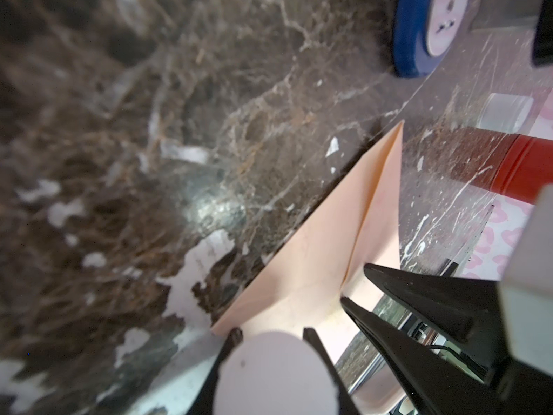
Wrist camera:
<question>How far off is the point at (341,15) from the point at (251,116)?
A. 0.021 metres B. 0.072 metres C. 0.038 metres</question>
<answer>C</answer>
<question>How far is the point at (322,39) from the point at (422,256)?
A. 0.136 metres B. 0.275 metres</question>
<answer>B</answer>
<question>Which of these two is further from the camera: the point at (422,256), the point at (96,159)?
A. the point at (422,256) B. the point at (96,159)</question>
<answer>A</answer>
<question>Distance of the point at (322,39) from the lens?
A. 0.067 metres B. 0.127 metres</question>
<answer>A</answer>
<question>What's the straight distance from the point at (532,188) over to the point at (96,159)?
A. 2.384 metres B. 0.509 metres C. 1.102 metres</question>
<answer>B</answer>
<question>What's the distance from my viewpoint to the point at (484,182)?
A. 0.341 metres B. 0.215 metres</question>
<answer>A</answer>
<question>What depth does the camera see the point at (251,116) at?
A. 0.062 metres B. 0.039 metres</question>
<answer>A</answer>
